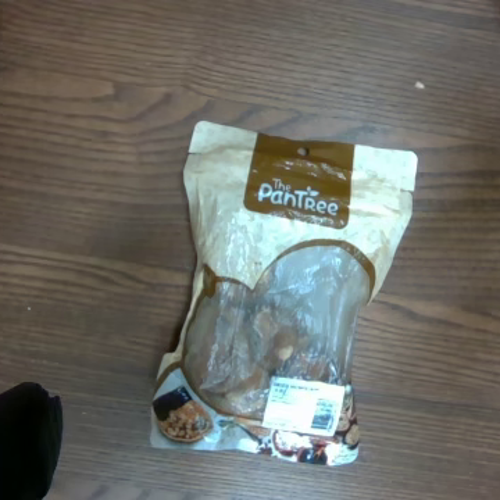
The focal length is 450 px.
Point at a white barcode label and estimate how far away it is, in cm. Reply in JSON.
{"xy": [307, 407], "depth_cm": 29.6}
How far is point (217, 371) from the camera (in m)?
0.294
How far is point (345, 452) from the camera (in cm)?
31.3
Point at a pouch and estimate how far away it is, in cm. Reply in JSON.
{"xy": [290, 293], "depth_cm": 29.7}
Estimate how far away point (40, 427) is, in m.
0.090
